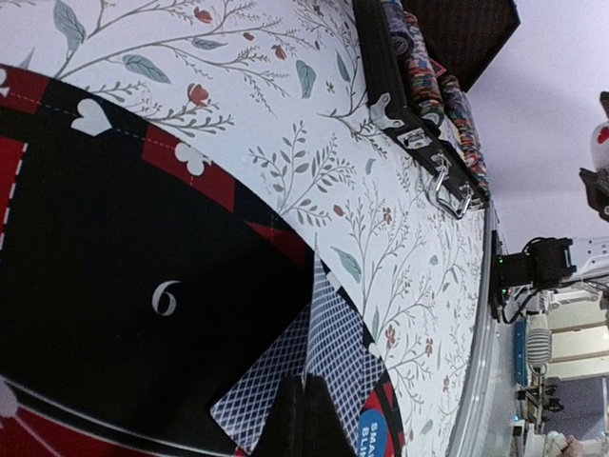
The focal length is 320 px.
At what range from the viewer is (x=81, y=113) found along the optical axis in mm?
88

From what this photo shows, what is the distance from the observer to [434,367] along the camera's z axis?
0.837ft

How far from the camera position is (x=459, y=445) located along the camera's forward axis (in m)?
0.286

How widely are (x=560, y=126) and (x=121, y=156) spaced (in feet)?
2.421

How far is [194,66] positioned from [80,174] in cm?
7.5

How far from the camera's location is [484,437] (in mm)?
364

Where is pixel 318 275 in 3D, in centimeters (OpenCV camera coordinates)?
(0.8, 2.4, 15.4)

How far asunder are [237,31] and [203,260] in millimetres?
128

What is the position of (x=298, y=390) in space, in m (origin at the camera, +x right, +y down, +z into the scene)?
(-0.001, 0.046, 0.082)

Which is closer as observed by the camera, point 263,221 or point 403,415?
point 263,221

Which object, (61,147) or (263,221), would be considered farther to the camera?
(263,221)

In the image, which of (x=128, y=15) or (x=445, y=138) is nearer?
(x=128, y=15)

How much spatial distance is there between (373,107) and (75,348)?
0.254 meters

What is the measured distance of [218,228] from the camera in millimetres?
123

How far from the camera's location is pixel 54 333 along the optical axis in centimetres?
7.1

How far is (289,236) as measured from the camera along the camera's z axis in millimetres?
152

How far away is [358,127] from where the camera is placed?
233mm
